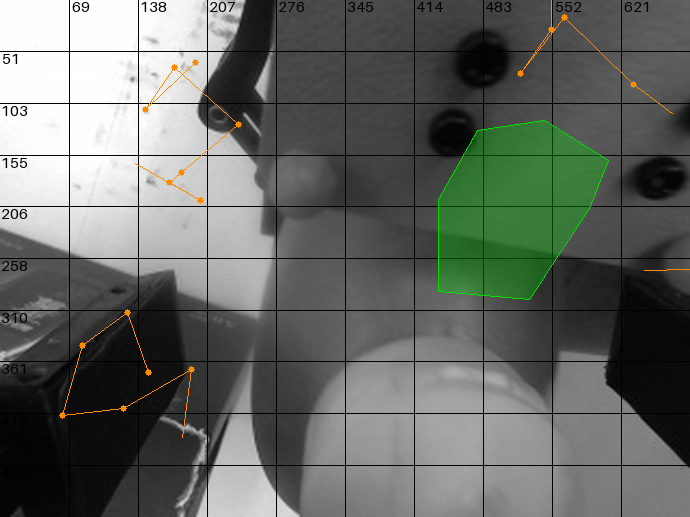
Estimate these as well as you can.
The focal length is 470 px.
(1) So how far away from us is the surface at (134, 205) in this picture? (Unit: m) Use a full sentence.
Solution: In this image, the depth of the surface at (134, 205) is roughly 0.37 m.
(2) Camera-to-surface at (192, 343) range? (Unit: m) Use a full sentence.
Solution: In camera coordinates, the surface at (192, 343) has a depth of 0.31 m.
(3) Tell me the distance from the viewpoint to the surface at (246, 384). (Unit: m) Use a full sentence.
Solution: The distance from the camera to the surface at (246, 384) is 0.41 m.
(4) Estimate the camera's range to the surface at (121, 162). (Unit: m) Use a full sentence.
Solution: Seen from the camera, the surface at (121, 162) lies at a depth of 0.36 m.
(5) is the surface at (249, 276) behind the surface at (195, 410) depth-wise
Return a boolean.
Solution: True
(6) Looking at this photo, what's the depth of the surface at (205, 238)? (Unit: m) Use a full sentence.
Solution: Looking through the camera, the surface at (205, 238) is about 0.38 m away.
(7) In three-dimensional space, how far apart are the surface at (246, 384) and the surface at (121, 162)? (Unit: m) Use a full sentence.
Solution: As the crow flies, the surface at (246, 384) to the surface at (121, 162) is 0.21 m.
